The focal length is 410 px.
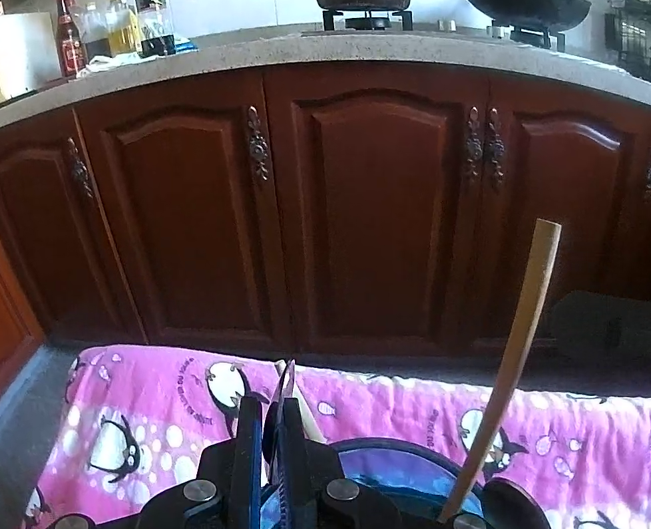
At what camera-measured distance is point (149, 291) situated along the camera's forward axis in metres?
0.94

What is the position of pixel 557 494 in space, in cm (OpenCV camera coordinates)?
(17.7, 15.7, 23.0)

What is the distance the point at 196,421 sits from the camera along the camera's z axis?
0.27 metres

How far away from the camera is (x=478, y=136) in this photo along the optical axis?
700mm

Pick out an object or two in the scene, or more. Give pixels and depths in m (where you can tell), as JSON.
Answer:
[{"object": "bowl", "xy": [411, 465], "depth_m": 0.148}, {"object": "metal spoon", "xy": [287, 387]}]

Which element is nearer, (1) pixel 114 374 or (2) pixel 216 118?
(1) pixel 114 374

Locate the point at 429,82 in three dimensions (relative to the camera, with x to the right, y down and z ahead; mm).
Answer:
(190, -321, 658)

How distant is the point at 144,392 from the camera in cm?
28.8

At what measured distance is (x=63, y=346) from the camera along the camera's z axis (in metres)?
1.09

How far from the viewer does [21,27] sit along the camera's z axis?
33.08 inches

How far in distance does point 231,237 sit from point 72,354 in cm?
71.9

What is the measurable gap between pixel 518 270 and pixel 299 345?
1.831 feet

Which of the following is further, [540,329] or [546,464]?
[540,329]

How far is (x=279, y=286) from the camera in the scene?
91.3 cm

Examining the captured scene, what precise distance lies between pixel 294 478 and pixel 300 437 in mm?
16

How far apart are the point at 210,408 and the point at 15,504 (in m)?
0.88

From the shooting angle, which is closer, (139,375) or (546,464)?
(546,464)

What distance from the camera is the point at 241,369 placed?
0.985ft
